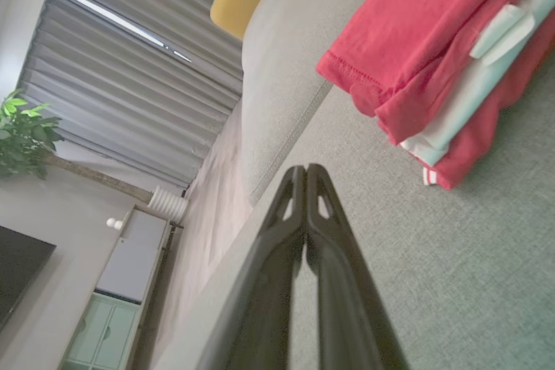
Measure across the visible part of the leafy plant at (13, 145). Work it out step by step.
Real size ~ 67.1 cm
Opposite edges: (5, 98), (18, 174)
Size in the image = sqrt((18 - 5)**2 + (174 - 98)**2) = 77 px
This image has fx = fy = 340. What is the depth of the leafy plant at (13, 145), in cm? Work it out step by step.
Depth = focal length * real size / size in the image = 340 * 67.1 / 77 = 296.3 cm
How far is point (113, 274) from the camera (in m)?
2.354
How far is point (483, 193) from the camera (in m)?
0.161
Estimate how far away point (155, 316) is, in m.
2.483
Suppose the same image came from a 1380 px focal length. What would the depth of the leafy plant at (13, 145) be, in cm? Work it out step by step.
Depth = focal length * real size / size in the image = 1380 * 67.1 / 77 = 1202.6 cm
